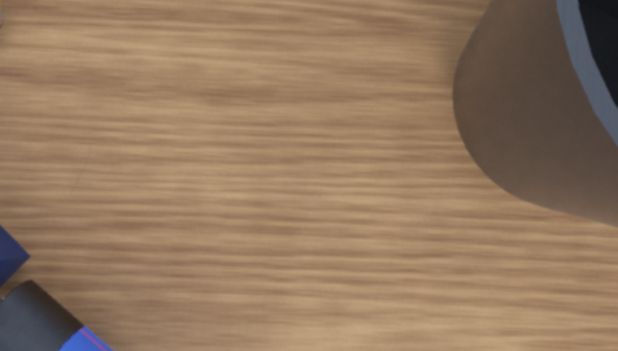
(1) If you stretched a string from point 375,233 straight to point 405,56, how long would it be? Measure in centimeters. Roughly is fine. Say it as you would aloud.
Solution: five centimetres
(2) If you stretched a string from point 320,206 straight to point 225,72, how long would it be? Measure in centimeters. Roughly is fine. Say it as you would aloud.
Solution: four centimetres
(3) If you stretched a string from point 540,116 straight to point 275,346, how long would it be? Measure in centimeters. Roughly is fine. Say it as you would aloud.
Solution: nine centimetres
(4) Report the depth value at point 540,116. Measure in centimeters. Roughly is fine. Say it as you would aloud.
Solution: eleven centimetres
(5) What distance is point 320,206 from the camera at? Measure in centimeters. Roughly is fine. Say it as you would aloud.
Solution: eighteen centimetres
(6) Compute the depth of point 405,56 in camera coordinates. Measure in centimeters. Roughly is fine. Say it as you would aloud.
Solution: eighteen centimetres
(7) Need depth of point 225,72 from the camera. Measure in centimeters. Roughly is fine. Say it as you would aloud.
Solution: eighteen centimetres
